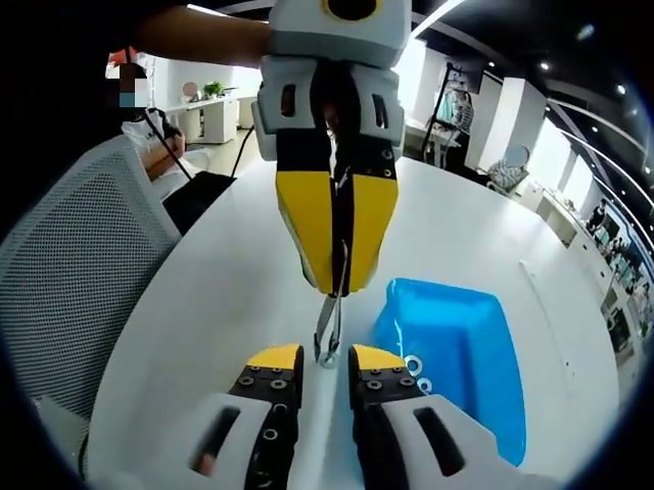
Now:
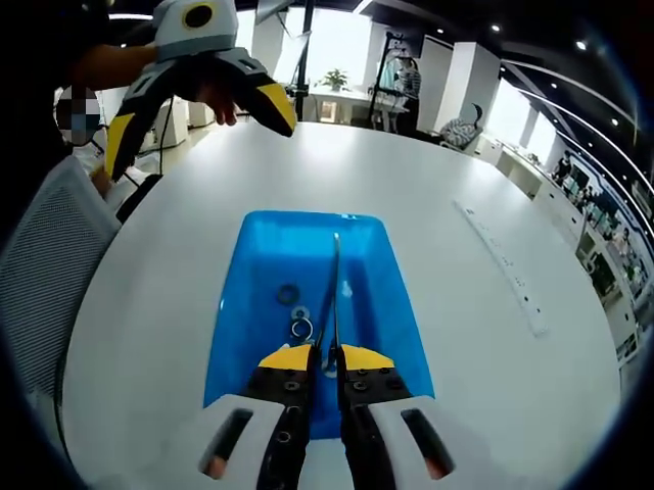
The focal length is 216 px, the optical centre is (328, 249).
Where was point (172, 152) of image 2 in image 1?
[217, 149]
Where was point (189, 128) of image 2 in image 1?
[238, 128]
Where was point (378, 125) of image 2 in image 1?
[428, 155]
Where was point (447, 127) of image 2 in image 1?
[494, 167]
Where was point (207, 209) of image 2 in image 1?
hidden
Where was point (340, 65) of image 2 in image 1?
hidden
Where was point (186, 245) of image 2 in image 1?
[281, 288]
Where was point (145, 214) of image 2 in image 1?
[214, 230]
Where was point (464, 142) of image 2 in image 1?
[510, 184]
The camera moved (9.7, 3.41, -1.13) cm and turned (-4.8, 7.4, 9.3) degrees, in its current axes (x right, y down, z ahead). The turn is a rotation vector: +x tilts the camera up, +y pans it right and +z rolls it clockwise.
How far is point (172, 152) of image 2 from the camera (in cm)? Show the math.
Same point in image 1: (217, 149)
Lens distortion: too large to triangulate
Depth by eye ≈ 219.4 cm
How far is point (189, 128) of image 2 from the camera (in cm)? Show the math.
Same point in image 1: (238, 128)
Lens distortion: too large to triangulate
Depth by eye ≈ 297.2 cm
